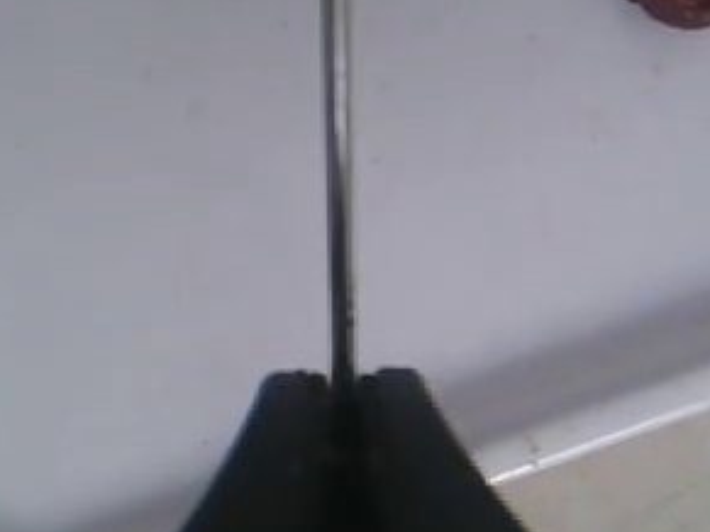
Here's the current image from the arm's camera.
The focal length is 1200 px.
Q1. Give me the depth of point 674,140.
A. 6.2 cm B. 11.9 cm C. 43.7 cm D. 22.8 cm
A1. D

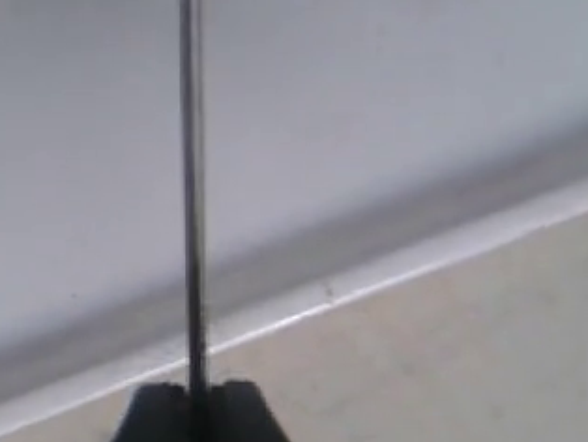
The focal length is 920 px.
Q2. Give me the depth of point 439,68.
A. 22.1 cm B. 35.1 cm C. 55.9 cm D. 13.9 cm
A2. A

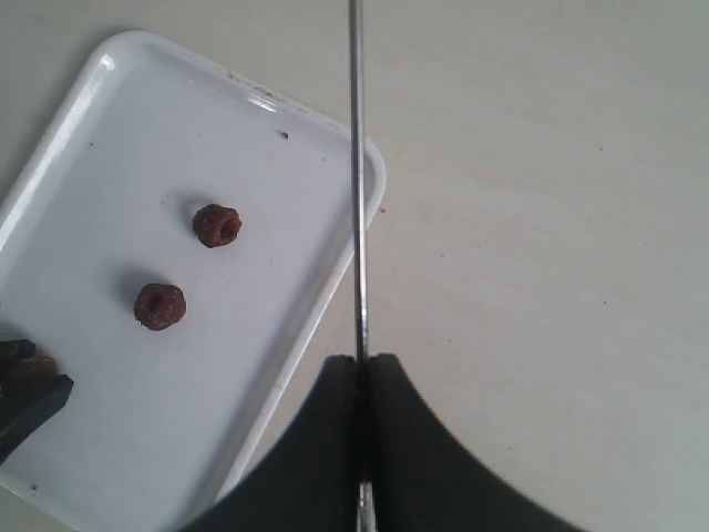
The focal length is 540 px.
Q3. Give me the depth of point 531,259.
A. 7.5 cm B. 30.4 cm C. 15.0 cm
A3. B

